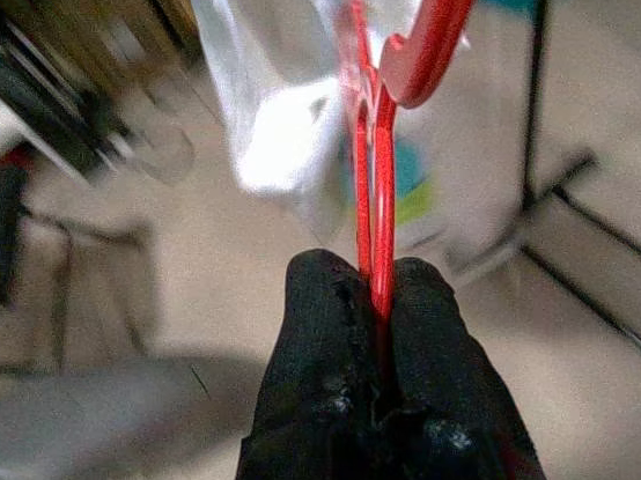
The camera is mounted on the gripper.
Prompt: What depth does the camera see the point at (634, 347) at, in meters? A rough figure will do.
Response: 0.76 meters

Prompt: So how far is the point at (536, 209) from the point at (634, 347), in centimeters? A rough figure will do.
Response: 30 centimeters

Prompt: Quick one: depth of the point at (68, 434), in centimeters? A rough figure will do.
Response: 31 centimeters

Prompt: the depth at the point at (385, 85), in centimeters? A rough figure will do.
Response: 7 centimeters

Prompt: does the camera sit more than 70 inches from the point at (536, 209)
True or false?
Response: false

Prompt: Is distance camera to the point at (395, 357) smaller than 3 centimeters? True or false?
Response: false

